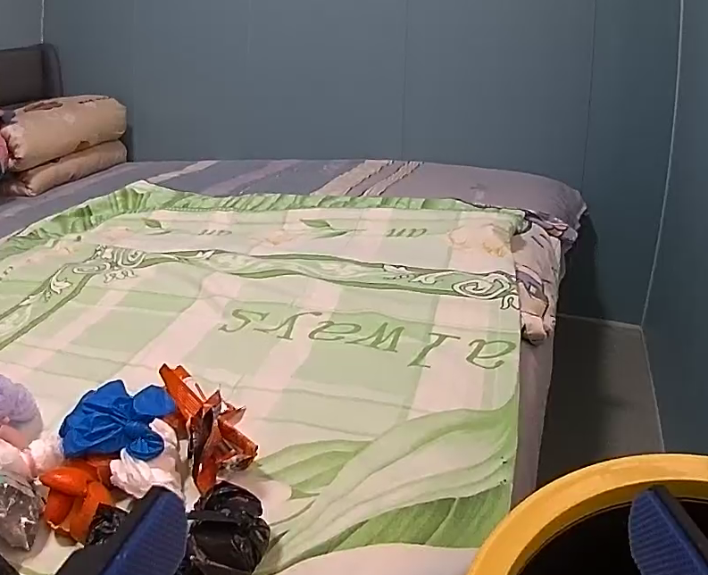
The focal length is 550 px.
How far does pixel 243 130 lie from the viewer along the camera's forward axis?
2003 millimetres

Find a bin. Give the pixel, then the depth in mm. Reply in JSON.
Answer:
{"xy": [678, 467], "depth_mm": 280}

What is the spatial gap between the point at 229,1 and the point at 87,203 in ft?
3.398

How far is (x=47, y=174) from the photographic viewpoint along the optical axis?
1743 millimetres

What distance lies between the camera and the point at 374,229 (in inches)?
36.47

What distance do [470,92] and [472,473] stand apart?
1.493 m

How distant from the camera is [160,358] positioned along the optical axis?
58.5 cm

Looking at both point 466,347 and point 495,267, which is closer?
point 466,347

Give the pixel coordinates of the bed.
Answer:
[500, 181]

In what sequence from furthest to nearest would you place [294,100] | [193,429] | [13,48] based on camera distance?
[13,48], [294,100], [193,429]

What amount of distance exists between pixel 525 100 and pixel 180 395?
1508 millimetres

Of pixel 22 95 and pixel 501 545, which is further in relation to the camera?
pixel 22 95

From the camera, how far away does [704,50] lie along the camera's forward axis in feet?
3.518

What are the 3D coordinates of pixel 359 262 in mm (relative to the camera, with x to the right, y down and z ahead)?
(8, -37, 820)

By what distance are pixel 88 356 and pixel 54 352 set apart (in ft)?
0.199

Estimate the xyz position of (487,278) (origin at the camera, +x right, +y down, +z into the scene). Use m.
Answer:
(0.186, -0.014, 0.750)

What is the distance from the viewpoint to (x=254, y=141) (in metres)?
2.001

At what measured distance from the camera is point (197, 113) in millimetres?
2054

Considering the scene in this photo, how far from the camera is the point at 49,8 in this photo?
7.121 ft
